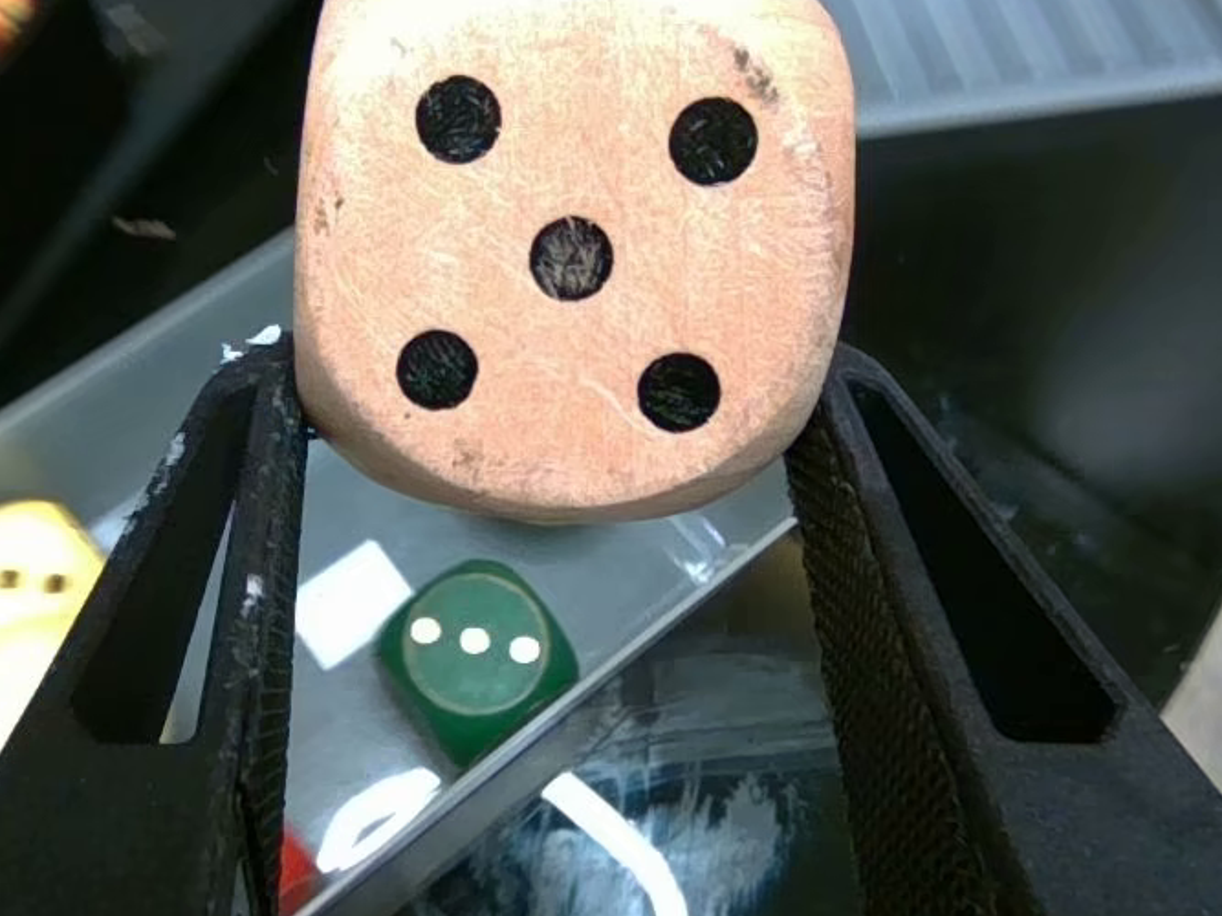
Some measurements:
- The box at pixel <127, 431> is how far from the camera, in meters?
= 0.396
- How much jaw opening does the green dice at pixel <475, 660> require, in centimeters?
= 5.0
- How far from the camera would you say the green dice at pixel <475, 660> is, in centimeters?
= 34.7
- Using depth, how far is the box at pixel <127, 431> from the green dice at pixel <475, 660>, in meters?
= 0.140
